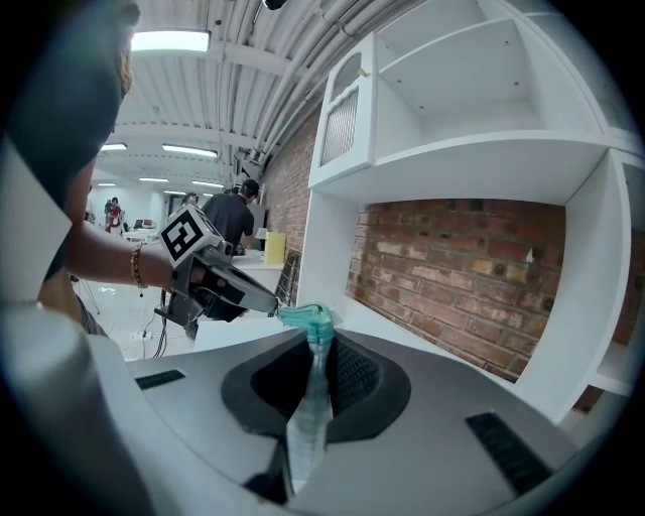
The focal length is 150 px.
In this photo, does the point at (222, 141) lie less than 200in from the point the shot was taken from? Yes.
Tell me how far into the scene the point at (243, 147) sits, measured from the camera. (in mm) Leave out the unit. 2679
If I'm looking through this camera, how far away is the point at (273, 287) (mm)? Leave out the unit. 1415
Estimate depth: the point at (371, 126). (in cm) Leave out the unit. 27.8
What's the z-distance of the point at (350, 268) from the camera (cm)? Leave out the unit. 78.4
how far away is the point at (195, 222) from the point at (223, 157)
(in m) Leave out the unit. 4.342
